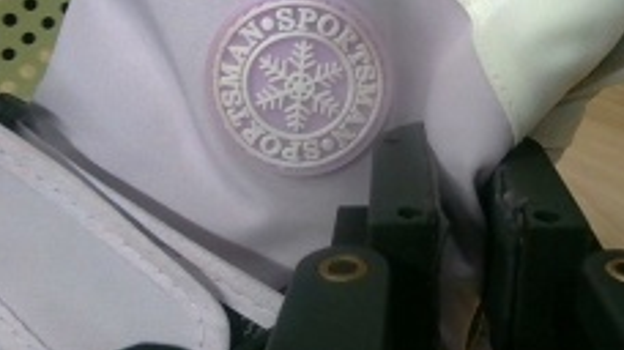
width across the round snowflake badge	2.9 centimeters.
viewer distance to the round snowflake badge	9.8 centimeters.
